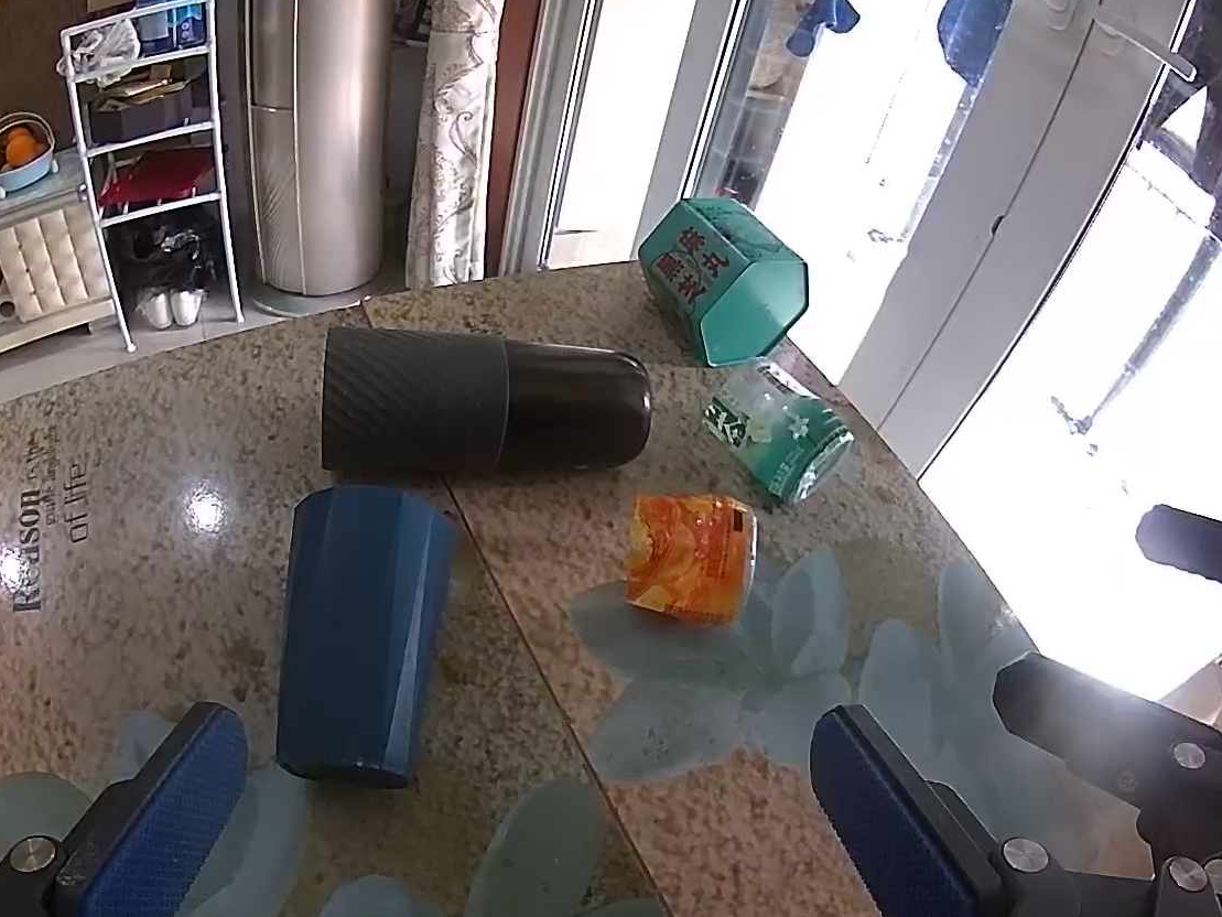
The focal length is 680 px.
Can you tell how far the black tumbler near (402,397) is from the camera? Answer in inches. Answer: approximately 13 in
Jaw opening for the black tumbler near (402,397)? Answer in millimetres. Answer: approximately 72 mm
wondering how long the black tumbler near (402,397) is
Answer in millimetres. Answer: approximately 173 mm
